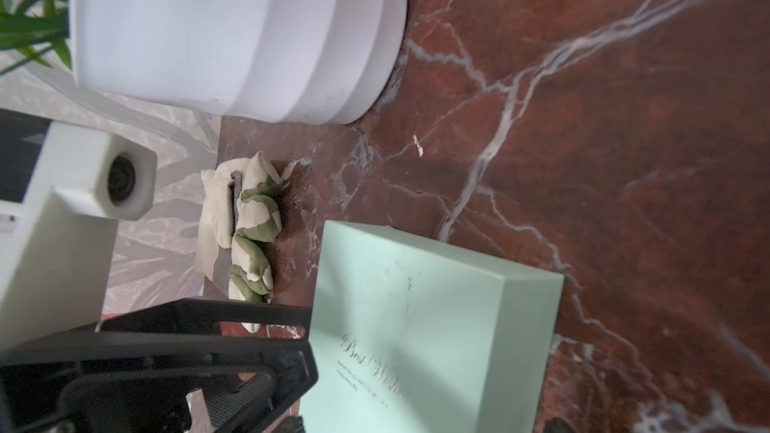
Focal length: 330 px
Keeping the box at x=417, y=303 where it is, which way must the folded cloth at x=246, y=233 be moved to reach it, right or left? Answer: right
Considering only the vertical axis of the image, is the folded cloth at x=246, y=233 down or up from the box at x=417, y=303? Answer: up
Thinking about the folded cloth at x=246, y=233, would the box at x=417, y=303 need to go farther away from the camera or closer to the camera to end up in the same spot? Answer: farther
